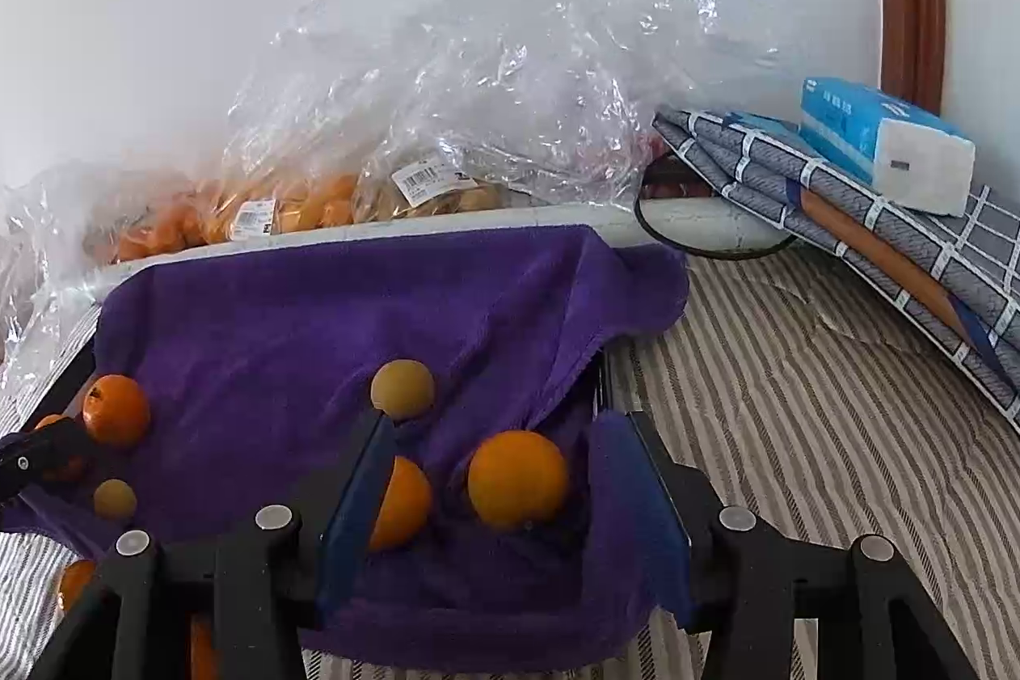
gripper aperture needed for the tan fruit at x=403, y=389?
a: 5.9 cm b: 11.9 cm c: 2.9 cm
c: 2.9 cm
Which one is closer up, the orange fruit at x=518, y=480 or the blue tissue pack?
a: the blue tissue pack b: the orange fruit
b: the orange fruit
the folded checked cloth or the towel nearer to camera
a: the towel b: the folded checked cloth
b: the folded checked cloth
